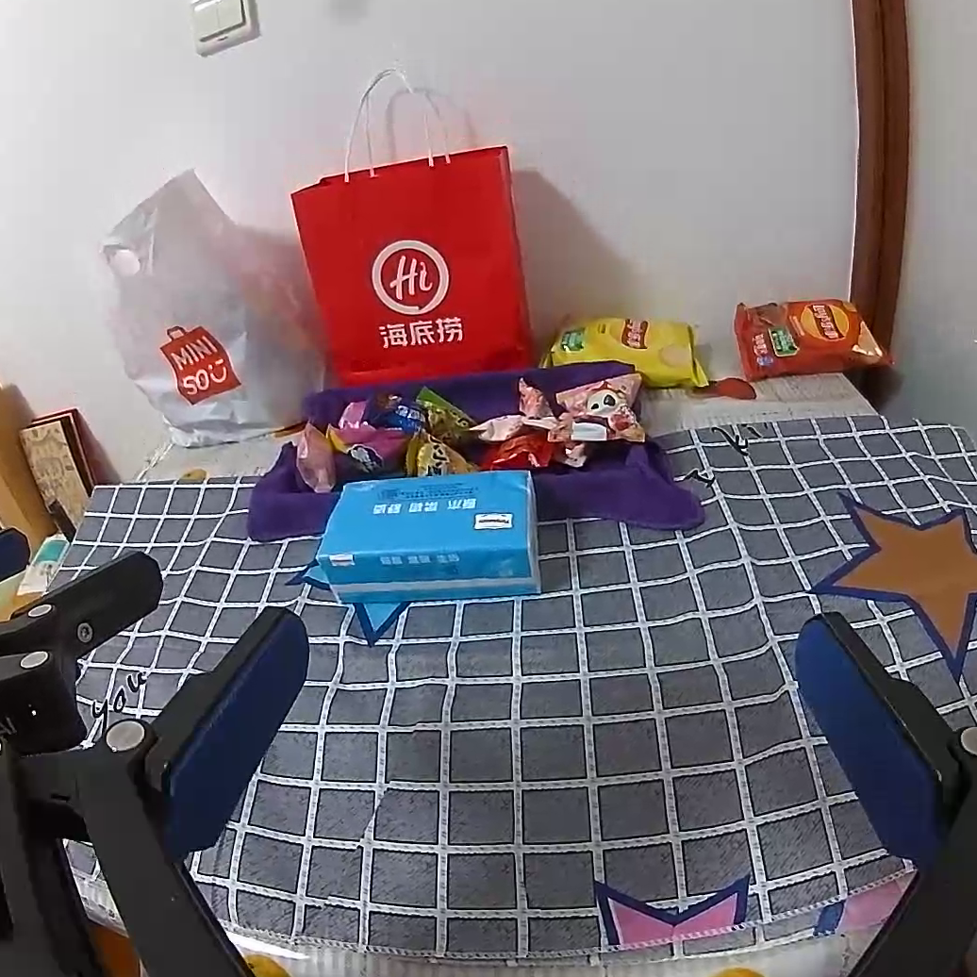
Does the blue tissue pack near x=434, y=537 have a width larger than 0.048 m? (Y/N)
Y

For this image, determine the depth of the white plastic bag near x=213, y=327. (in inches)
21.8 in

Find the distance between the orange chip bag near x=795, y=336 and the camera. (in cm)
66.0 cm

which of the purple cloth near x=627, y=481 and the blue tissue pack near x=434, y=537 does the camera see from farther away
the purple cloth

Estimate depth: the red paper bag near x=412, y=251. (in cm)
57.2 cm

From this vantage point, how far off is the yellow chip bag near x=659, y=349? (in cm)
65.9 cm

